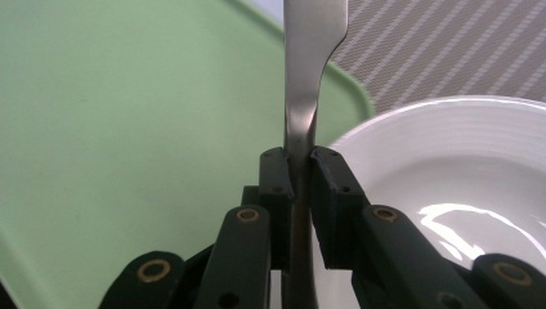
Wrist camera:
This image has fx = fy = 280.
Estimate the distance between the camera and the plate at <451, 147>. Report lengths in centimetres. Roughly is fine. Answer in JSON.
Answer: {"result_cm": 15}
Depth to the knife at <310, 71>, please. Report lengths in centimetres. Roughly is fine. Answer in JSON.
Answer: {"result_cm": 10}
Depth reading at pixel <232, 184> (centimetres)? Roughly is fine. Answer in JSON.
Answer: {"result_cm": 19}
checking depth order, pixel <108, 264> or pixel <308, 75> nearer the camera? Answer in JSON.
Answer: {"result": "pixel <308, 75>"}
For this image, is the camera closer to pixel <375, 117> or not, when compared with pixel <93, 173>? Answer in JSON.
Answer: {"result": true}
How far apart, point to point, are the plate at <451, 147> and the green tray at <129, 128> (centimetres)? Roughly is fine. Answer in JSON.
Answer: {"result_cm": 22}
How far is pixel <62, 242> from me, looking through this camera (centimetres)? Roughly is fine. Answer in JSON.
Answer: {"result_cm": 21}
